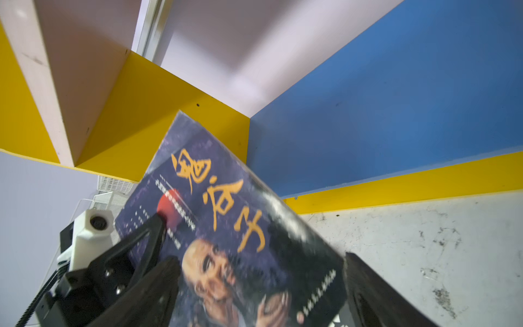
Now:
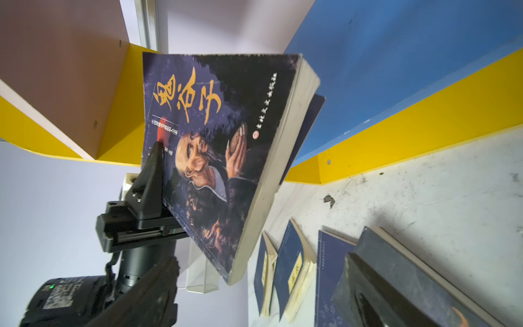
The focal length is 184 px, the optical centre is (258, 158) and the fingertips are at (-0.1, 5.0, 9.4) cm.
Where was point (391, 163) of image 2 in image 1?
[346, 208]
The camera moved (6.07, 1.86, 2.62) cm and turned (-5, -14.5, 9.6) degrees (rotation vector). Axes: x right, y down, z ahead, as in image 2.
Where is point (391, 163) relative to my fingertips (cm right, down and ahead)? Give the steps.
Match in image 1: (346, 208)
Lens distortion: small
Without the rotation = (346, 208) rotated by (5, 14.5, -9.6) degrees = (418, 177)
Disparity in x = 418 - 391 = 27 px
Pixels from centre = 418 - 258 = 160 px
Depth = (focal length × move right - pixels from centre × move ahead) / disparity = (184 × 6.07 - 160 × 2.62) / 27 = (1116.88 - 419.2) / 27 = 697.68 / 27 = 25.8 cm
Right of the camera = (x - centre x) × depth / focal length = (391 - 258) × 25.8 / 184 = 18.6 cm
Down from the camera = (y - centre y) × depth / focal length = (163 - 158) × 25.8 / 184 = 0.7 cm
Offset = (right, down, depth) - fingertips = (18.6, 0.7, 25.8) - (-0.1, 5.0, 9.4) = (18.7, -4.3, 16.4) cm
Would the fingertips close on that exact spot? no
